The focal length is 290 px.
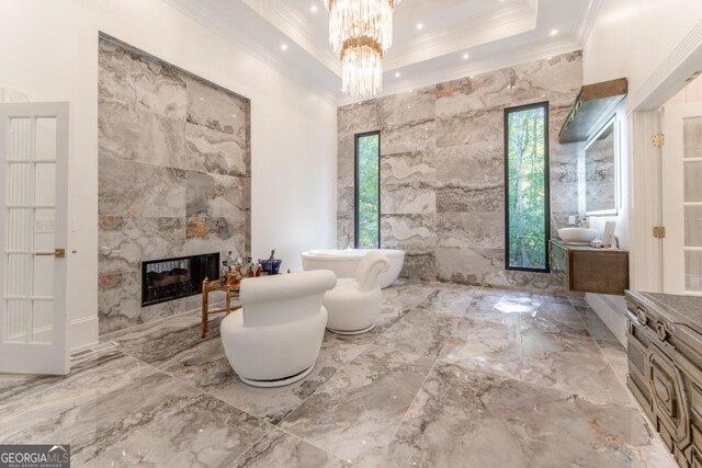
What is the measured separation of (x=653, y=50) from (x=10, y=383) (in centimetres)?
519

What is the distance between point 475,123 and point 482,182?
3.33 feet

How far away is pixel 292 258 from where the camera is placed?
16.8 feet

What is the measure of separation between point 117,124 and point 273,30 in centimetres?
239

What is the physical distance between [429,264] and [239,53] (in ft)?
14.8

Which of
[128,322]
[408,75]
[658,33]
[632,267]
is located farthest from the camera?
[408,75]

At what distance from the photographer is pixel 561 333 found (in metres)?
2.89

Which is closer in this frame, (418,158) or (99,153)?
(99,153)

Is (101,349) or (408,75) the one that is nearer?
(101,349)

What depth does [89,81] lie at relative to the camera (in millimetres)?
2746

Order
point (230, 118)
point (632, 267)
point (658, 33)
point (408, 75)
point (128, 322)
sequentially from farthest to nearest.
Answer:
1. point (408, 75)
2. point (230, 118)
3. point (128, 322)
4. point (632, 267)
5. point (658, 33)

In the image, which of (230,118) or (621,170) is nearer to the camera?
(621,170)

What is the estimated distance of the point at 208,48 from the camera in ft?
12.5

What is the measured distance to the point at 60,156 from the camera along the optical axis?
218cm

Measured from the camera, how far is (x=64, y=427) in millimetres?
1593

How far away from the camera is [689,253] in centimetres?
227

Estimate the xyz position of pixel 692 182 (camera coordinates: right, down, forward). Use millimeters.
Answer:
(2629, -397, 2256)

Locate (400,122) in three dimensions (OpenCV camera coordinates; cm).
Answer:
(96, -214, 562)

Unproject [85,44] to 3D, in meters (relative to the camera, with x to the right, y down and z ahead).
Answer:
(-2.46, -1.75, 2.71)

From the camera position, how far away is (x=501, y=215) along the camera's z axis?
4766 millimetres

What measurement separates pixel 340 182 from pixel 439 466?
540 centimetres

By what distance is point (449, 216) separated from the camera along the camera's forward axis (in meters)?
5.16

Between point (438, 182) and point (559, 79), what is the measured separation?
88.8 inches
